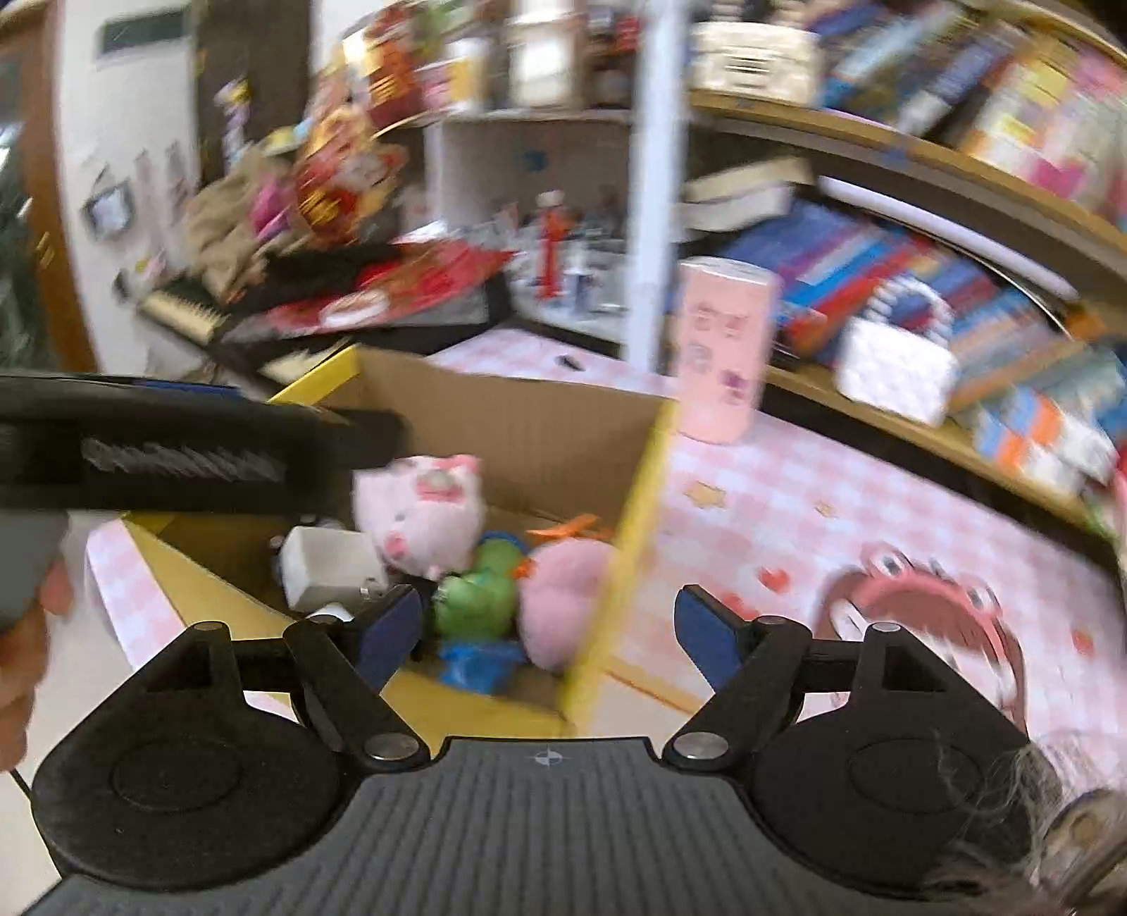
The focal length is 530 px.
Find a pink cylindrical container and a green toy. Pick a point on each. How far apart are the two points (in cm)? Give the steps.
Pink cylindrical container: at (730, 300), depth: about 40.4 cm
Green toy: at (475, 605), depth: about 27.2 cm
Gap across the image: about 28.6 cm
Depth gap = 40.4 - 27.2 = 13.2 cm
Total distance = sqrt(gap across the image^2 + depth gap^2) = sqrt(28.6^2 + 13.2^2) = 31.5 cm
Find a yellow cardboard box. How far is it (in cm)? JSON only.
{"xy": [561, 449], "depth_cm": 34.2}
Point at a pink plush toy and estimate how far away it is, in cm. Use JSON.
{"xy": [420, 510], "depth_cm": 27.4}
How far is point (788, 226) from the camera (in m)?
0.505
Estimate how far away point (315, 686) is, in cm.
6.8
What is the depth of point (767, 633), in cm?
8.8
